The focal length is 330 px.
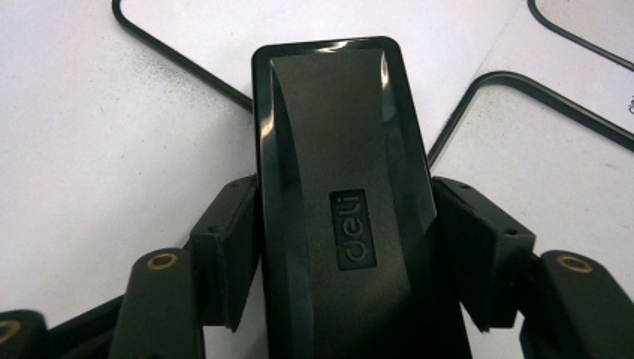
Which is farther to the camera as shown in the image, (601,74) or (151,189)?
(601,74)

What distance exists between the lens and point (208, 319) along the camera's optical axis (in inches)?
2.62

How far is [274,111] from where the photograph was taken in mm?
88

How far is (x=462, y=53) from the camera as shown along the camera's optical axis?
0.15m

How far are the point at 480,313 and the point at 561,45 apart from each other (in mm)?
154

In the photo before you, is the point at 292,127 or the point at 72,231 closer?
the point at 292,127

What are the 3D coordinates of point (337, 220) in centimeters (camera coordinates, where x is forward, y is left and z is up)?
(7.9, -0.5, -1.0)

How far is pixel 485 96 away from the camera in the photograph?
14.5 cm

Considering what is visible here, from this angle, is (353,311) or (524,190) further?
(524,190)

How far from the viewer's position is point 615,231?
0.412ft

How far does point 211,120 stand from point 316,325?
0.10m

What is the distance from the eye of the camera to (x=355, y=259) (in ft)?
0.25

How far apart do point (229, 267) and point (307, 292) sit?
1.9 centimetres

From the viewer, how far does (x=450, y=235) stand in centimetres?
7.8

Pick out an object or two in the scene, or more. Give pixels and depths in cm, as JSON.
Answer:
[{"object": "black eraser", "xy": [340, 186], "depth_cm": 8.2}]

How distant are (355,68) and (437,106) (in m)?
0.06

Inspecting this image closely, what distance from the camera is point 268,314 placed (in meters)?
0.07

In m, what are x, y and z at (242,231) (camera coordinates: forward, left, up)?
(0.074, 0.017, -0.012)
